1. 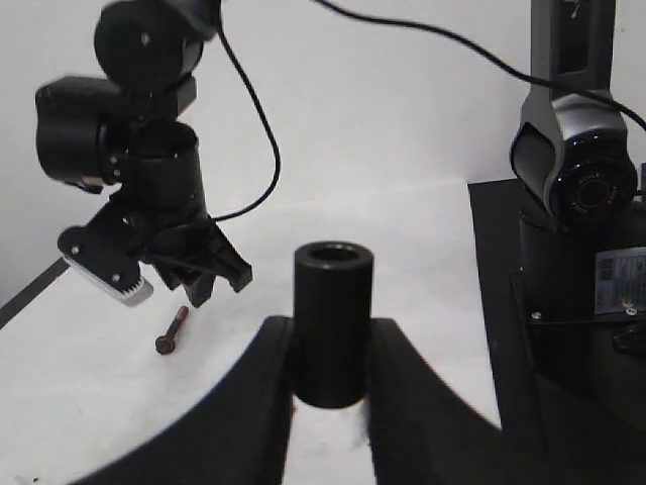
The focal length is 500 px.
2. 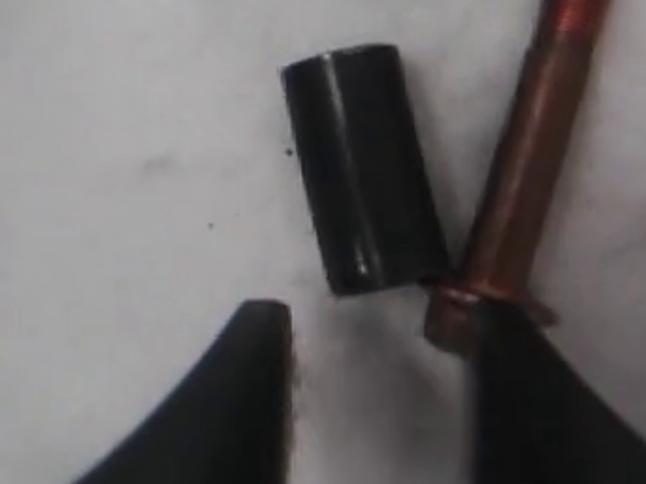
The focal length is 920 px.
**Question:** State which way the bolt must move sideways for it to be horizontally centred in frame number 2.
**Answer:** Left.

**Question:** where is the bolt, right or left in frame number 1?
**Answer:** Left.

